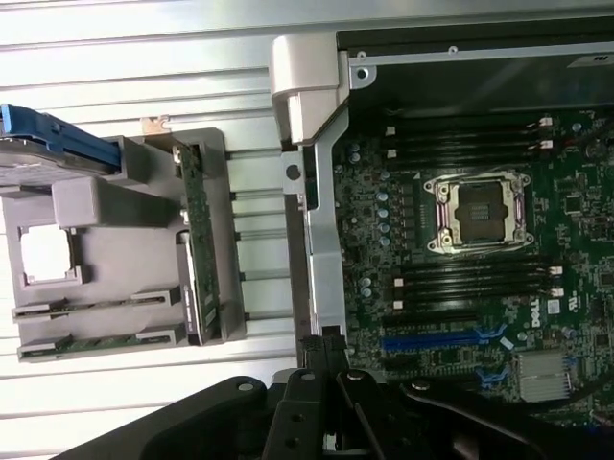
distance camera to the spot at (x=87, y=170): 11.8 inches
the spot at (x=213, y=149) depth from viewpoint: 14.3 inches
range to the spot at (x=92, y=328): 14.2 inches
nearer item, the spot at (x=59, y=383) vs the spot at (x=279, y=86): the spot at (x=279, y=86)
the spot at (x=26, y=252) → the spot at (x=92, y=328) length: 3.6 inches
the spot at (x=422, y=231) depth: 13.9 inches
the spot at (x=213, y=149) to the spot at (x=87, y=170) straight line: 4.4 inches
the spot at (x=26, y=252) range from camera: 13.6 inches
